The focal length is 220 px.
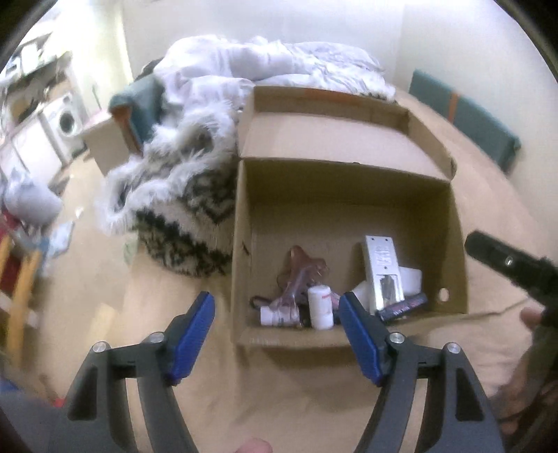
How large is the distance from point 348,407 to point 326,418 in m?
0.03

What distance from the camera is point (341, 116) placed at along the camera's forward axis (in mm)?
323

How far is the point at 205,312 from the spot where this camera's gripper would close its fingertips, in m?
0.05

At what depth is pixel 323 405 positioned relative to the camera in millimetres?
193

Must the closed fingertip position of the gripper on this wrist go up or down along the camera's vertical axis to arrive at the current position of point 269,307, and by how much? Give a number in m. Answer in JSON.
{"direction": "down", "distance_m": 0.050}

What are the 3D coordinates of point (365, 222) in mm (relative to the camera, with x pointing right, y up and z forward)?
(133, 21, 306)

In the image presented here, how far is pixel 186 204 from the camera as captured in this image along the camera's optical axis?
10.45 inches

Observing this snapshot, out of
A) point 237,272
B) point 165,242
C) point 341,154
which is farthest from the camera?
point 165,242

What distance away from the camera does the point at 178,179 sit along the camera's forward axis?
0.27m

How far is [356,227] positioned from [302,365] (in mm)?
205

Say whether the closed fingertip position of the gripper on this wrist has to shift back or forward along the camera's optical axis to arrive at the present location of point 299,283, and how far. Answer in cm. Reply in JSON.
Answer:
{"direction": "forward", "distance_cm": 12.4}

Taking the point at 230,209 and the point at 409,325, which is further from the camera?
the point at 230,209

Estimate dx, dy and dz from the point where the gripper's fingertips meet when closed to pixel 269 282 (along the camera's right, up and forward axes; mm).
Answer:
(-10, -25, 149)

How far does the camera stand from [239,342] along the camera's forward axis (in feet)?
0.55

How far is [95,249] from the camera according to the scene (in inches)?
33.24

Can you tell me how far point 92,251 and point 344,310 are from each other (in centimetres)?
126.0

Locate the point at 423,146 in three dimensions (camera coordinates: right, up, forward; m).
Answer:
(0.244, 0.151, 0.274)

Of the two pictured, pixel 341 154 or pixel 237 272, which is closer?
pixel 237 272

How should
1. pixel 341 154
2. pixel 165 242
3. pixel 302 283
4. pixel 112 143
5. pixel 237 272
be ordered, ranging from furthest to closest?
pixel 112 143
pixel 165 242
pixel 302 283
pixel 341 154
pixel 237 272

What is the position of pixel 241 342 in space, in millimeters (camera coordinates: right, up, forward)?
(-31, -91, 168)

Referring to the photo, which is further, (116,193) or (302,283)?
(116,193)

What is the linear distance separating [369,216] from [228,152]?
0.23 metres

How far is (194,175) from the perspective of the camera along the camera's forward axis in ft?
0.86

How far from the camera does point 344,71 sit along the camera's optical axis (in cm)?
90.0

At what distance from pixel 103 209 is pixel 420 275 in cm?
52.5

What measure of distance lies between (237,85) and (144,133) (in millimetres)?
243

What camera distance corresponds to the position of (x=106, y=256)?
0.83m
